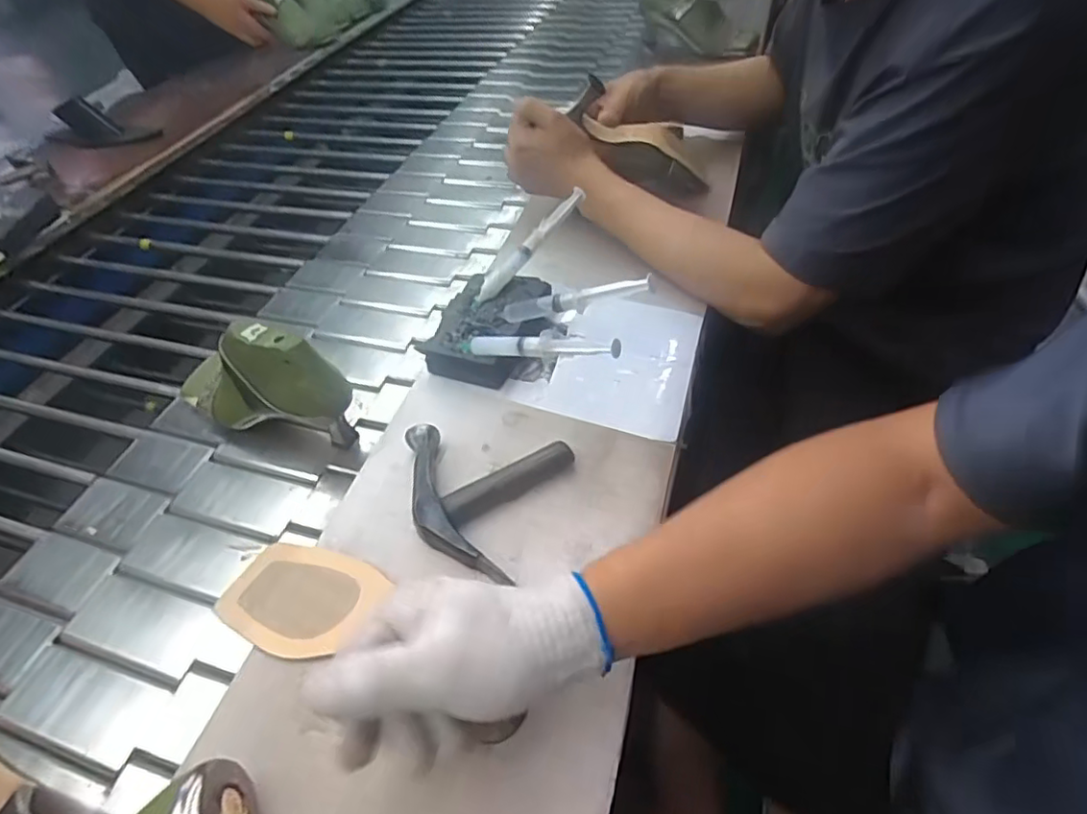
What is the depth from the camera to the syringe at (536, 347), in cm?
51.2
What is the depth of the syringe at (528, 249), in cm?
61.1
